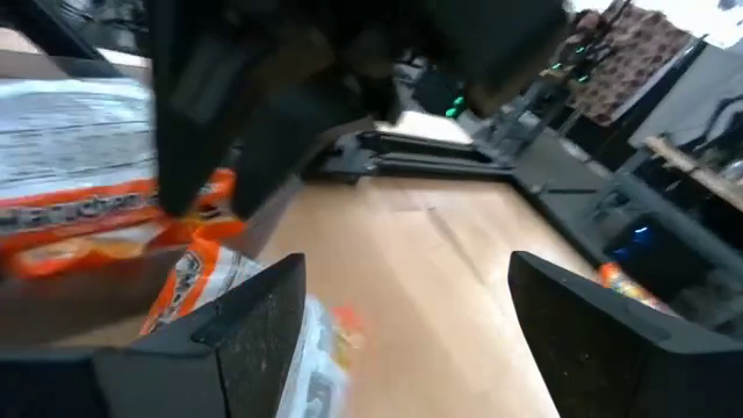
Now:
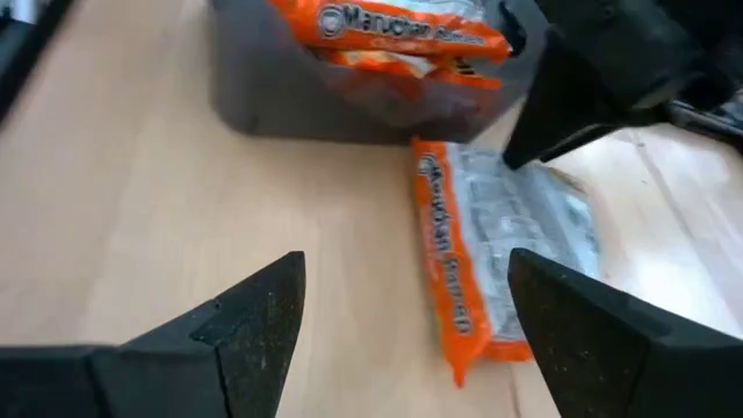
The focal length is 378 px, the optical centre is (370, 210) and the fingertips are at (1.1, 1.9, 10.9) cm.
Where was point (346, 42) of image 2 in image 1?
[19, 244]
